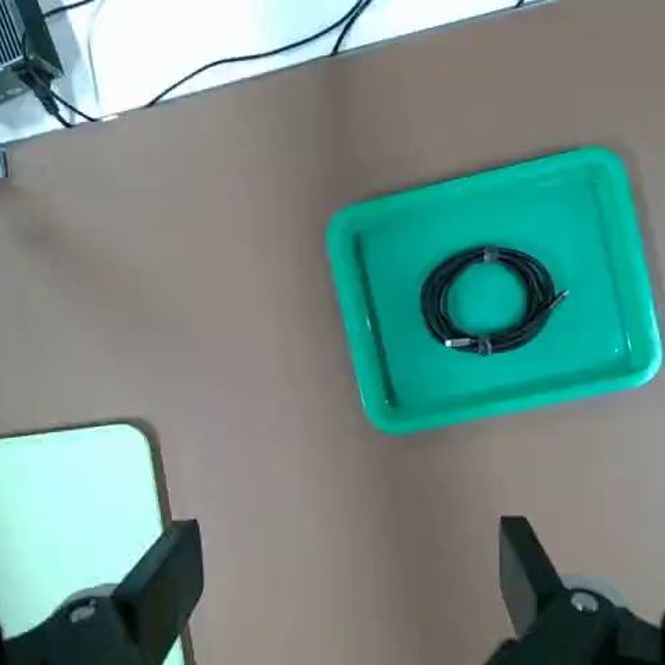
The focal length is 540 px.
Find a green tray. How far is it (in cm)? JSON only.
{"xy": [563, 208], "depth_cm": 61.0}
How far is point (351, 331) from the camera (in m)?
0.61
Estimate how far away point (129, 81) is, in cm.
66.1
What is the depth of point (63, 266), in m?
0.68
